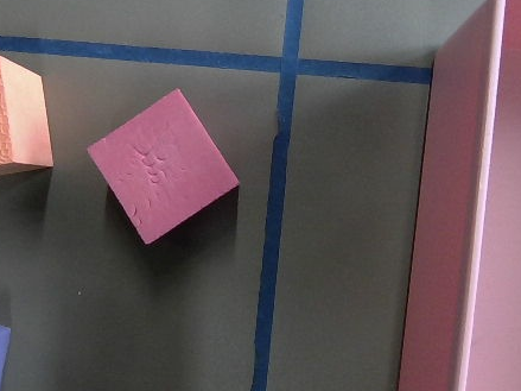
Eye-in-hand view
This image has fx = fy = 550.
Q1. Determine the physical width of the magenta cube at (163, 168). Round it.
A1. It measures about 2 inches.

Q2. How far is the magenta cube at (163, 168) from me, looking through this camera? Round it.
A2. The depth is 12 inches.

